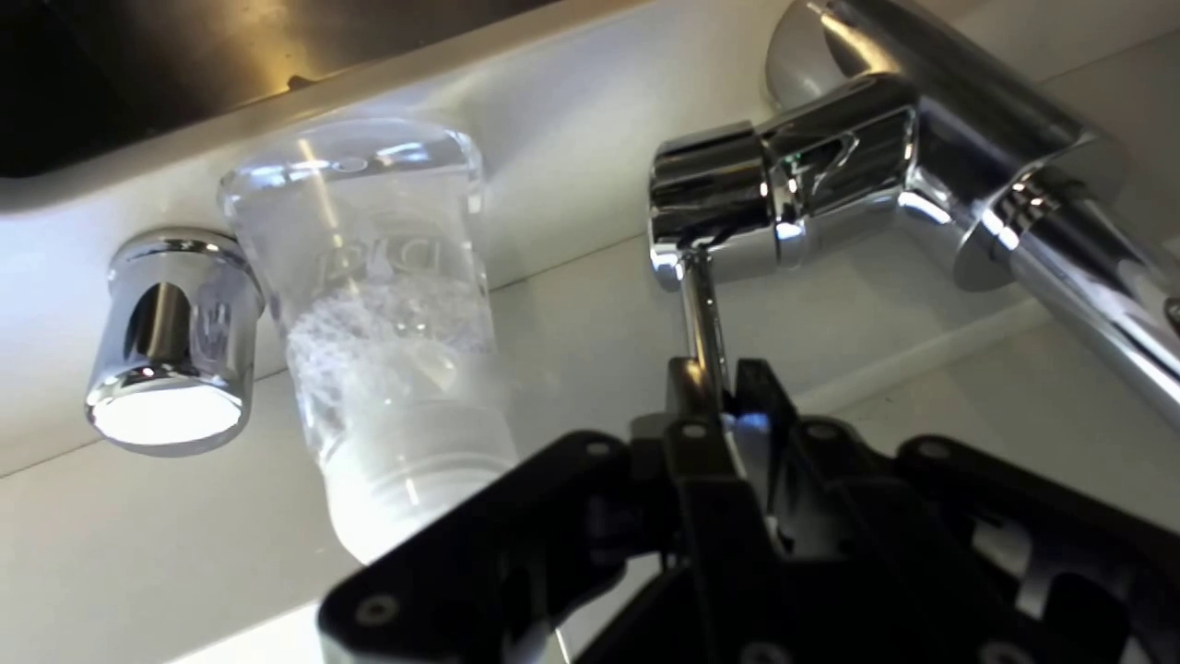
What does the silver cap seen at x=173, y=362 measure lengthwise? -> 2.8 in
From the camera, how far is the silver cap seen at x=173, y=362? -> 7.6 in
